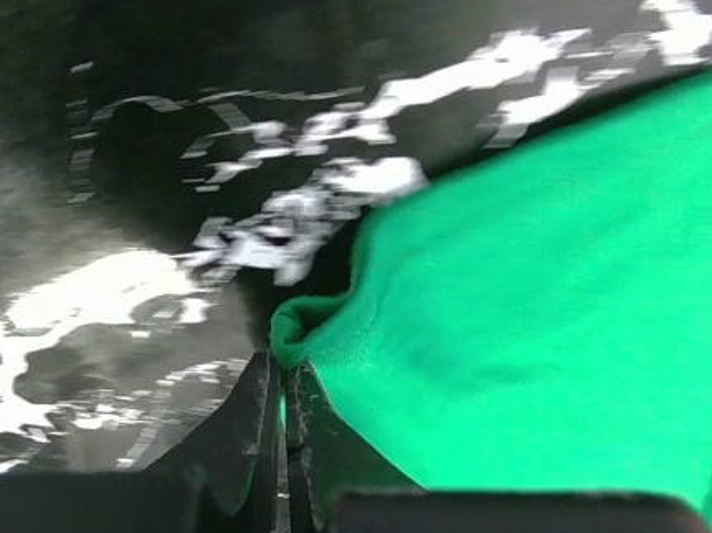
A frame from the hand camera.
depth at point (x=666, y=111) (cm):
17.6
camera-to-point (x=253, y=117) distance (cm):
13.3
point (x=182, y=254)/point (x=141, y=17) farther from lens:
point (x=182, y=254)
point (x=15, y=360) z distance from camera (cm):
14.3
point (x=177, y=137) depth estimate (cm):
12.8
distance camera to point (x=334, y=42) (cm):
13.0
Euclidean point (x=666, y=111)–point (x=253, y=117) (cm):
11.0
